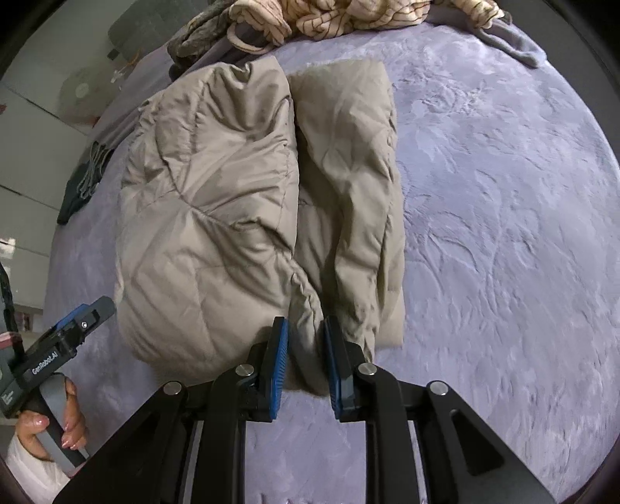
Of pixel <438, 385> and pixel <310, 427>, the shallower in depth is pixel <438, 385>.
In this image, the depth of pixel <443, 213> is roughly 0.165 meters.
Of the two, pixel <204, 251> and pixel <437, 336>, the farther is pixel <437, 336>.
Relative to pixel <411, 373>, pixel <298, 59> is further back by 0.143 meters.
